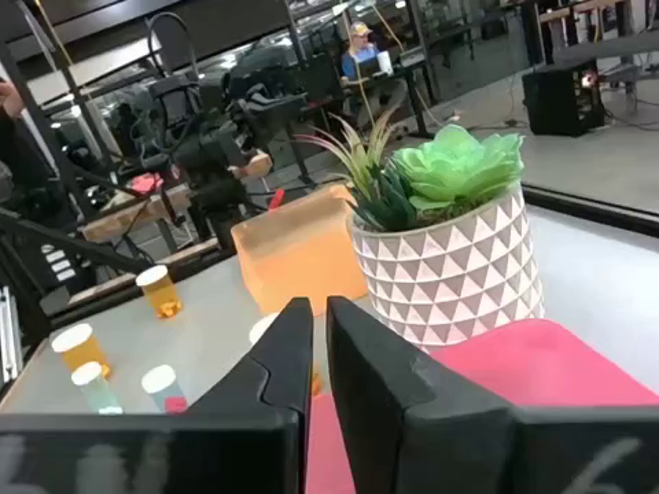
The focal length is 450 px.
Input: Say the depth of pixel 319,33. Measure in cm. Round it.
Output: 433 centimetres.
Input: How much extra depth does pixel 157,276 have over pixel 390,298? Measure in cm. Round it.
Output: 27 centimetres.
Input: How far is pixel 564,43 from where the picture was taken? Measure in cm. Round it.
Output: 353 centimetres.
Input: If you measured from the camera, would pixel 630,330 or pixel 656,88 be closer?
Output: Pixel 630,330.
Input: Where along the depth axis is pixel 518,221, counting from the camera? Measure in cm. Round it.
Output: 31 centimetres.
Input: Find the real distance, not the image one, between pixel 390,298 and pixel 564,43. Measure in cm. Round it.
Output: 396 centimetres.
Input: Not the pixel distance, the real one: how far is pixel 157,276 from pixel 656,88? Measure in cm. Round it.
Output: 392 centimetres.
